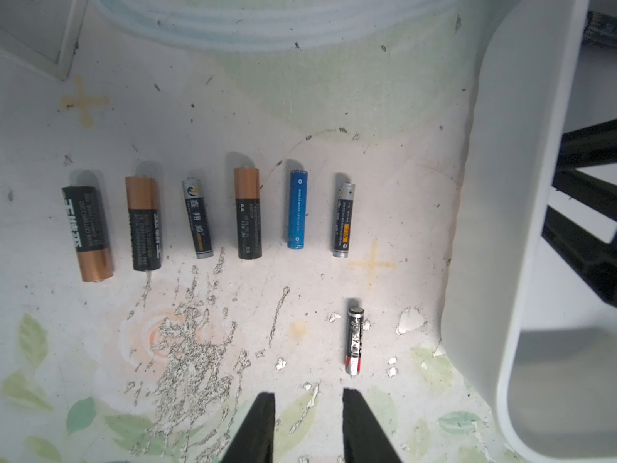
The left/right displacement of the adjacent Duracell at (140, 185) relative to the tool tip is 0.090 metres to the left.
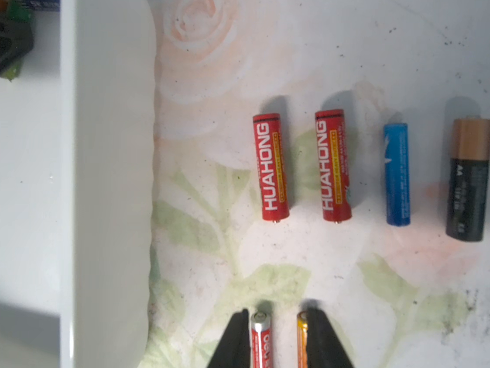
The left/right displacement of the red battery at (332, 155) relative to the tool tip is 0.028 metres to the right.
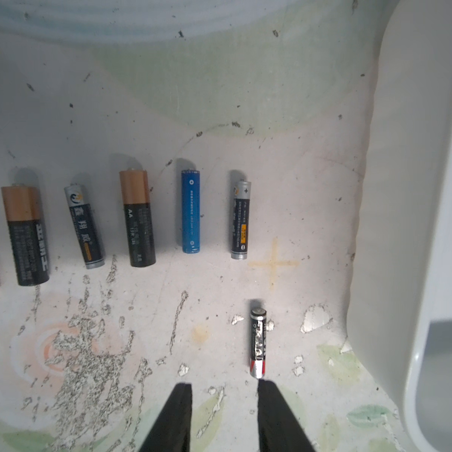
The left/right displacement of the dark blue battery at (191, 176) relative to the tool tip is 0.019 metres to the left.
